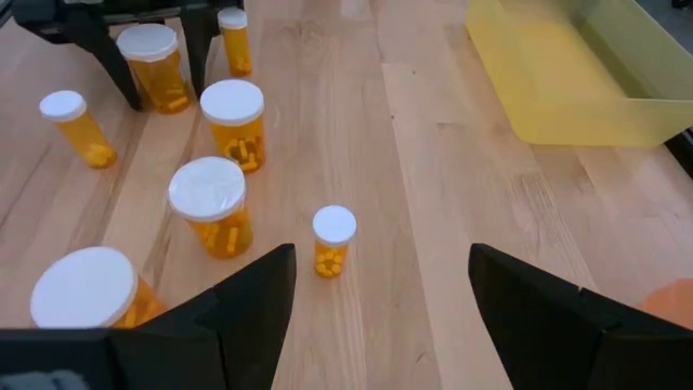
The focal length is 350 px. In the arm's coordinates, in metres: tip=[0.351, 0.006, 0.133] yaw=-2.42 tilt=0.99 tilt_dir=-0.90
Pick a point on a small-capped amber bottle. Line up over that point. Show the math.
Small-capped amber bottle: pixel (332, 220)
Going straight down, the gripper lands at: (347, 357)
Error right in the image: about -0.014 m
Error up in the image: about 0.064 m
Image right, in the arm's axes = (cos(yaw), sin(yaw)) = (cos(-2.42), sin(-2.42)) = (-0.751, -0.661)
Image up, in the arm's axes = (-sin(yaw), cos(yaw)) = (0.661, -0.751)
Move = error right * image right + error up * image up = -0.014 * (-0.751, -0.661) + 0.064 * (0.661, -0.751) = (0.053, -0.039) m
Goal = tip + move = (0.351, 0.006) + (0.053, -0.039) = (0.404, -0.033) m
Length of the move = sqrt(0.053^2 + (-0.039)^2) = 0.066 m
Lined up already (within 0.02 m)? 0.066 >= 0.02, so no
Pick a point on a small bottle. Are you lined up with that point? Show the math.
Small bottle: pixel (63, 104)
Going straight down, the gripper lands at: (347, 357)
Error right in the image: about -0.206 m
Error up in the image: about 0.148 m
Image right, in the arm's axes = (cos(yaw), sin(yaw)) = (cos(-2.42), sin(-2.42)) = (-0.751, -0.661)
Image up, in the arm's axes = (-sin(yaw), cos(yaw)) = (0.661, -0.751)
Move = error right * image right + error up * image up = -0.206 * (-0.751, -0.661) + 0.148 * (0.661, -0.751) = (0.253, 0.025) m
Goal = tip + move = (0.351, 0.006) + (0.253, 0.025) = (0.604, 0.031) m
Length of the move = sqrt(0.253^2 + 0.025^2) = 0.254 m
Lined up (within 0.02 m)? 0.254 >= 0.02, so no
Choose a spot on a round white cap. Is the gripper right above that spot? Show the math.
Round white cap: pixel (85, 288)
Going straight down, the gripper lands at: (347, 357)
Error right in the image: about -0.136 m
Error up in the image: about 0.015 m
Image right, in the arm's axes = (cos(yaw), sin(yaw)) = (cos(-2.42), sin(-2.42)) = (-0.751, -0.661)
Image up, in the arm's axes = (-sin(yaw), cos(yaw)) = (0.661, -0.751)
Move = error right * image right + error up * image up = -0.136 * (-0.751, -0.661) + 0.015 * (0.661, -0.751) = (0.112, 0.079) m
Goal = tip + move = (0.351, 0.006) + (0.112, 0.079) = (0.463, 0.085) m
Length of the move = sqrt(0.112^2 + 0.079^2) = 0.137 m
Lined up (within 0.02 m)? 0.137 >= 0.02, so no
